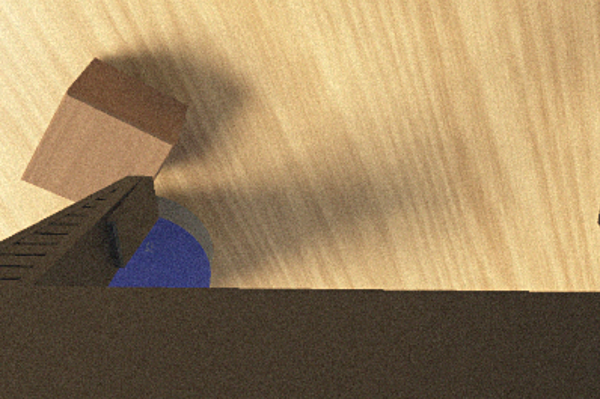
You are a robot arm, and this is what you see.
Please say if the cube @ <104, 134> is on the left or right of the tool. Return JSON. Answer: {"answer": "left"}
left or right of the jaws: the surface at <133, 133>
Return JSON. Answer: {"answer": "left"}
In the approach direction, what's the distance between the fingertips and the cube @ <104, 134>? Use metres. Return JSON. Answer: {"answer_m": 0.051}
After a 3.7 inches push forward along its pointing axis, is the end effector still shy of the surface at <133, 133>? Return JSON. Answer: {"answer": false}
